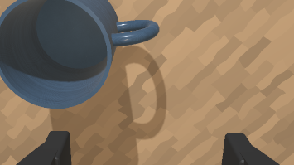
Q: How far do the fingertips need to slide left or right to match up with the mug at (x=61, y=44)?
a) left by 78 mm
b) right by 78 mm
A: a
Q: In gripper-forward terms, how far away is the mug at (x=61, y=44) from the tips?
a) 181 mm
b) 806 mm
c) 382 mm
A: a
